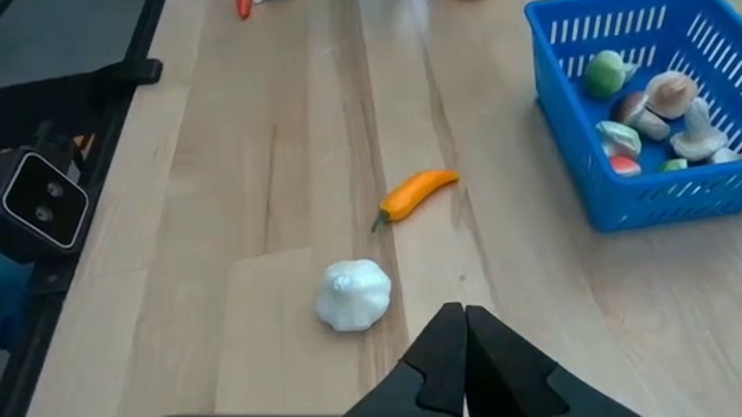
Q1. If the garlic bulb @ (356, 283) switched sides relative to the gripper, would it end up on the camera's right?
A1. yes

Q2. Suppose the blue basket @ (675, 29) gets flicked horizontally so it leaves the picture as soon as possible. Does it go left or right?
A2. right

